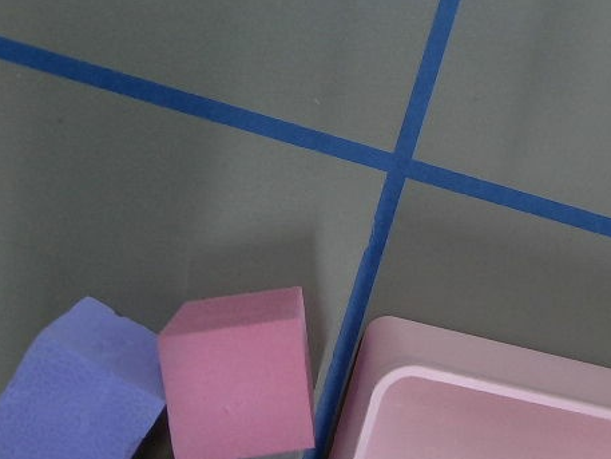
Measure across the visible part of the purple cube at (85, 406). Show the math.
True span ≈ 5.8 cm
Endpoints: (19, 366), (140, 439)
Apparent span = sqrt((140 - 19)^2 + (439 - 366)^2) = 141 px
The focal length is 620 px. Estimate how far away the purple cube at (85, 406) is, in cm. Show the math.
Distance = focal length * true span / apparent span = 620 * 5.8 / 141 = 25.5 cm
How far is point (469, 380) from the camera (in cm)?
22.8
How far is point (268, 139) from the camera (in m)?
0.31
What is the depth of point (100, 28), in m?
0.29
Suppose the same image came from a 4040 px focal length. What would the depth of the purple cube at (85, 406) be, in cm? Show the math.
Distance = focal length * true span / apparent span = 4040 * 5.8 / 141 = 166.2 cm
